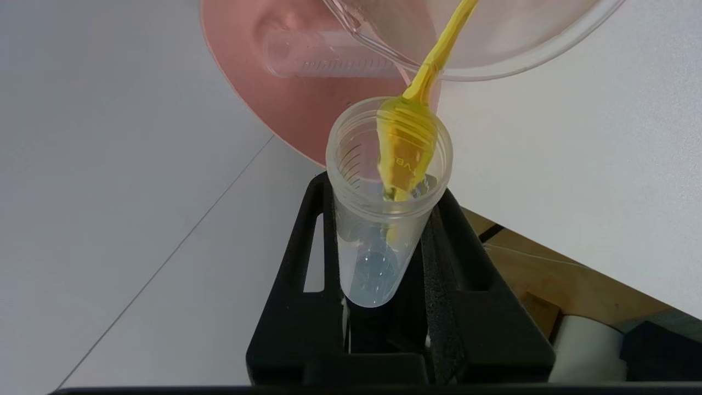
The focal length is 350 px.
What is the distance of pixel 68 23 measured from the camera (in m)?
0.206

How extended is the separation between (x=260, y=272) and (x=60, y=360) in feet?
0.798

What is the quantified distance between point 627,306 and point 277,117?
1.524m

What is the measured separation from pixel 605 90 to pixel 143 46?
29.3 centimetres

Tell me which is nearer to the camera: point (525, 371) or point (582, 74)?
point (525, 371)

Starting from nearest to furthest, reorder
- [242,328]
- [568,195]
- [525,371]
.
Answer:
[525,371], [568,195], [242,328]

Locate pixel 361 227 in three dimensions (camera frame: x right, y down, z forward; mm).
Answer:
(4, 10, 110)

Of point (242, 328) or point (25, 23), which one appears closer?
point (25, 23)

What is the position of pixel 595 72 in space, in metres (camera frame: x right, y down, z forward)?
(0.128, -0.063, 0.181)

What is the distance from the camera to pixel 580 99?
197 mm

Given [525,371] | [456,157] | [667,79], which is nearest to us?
[525,371]

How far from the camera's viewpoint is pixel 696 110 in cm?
17.0

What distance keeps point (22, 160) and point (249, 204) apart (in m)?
0.235

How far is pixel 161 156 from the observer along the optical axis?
30.2 centimetres

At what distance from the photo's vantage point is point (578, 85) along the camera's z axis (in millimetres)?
192

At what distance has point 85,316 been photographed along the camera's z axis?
303 millimetres

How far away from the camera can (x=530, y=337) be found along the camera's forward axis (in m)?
0.067

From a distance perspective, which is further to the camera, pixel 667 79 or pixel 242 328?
pixel 242 328

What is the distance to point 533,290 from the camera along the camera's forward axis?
4.978ft

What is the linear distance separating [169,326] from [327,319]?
15.17 inches

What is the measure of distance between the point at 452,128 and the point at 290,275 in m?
0.223

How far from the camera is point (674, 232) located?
23.5 cm

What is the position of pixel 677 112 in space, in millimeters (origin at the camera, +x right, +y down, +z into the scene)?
(165, -41, 175)
